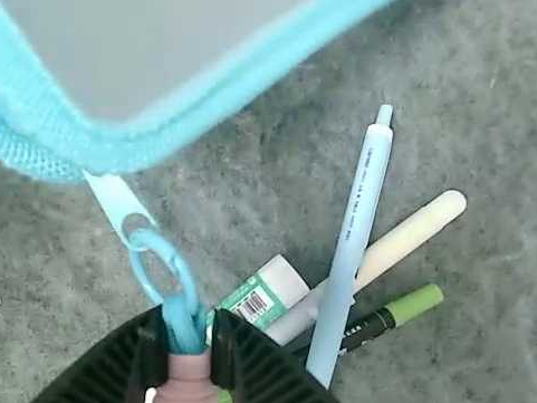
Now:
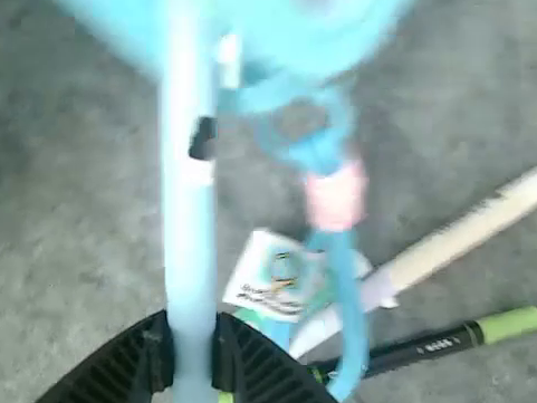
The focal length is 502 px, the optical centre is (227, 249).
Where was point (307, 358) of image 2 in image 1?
hidden
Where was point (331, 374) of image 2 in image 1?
hidden
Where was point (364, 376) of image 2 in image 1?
hidden
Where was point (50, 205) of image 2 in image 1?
out of view
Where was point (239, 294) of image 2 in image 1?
hidden
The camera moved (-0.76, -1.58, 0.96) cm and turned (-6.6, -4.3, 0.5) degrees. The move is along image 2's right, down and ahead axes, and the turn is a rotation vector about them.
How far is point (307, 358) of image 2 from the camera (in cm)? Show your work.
In image 1: hidden, so can't triangulate
Estimated depth ≈ 21.6 cm
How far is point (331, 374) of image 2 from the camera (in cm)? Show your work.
In image 1: hidden, so can't triangulate
Estimated depth ≈ 21.4 cm
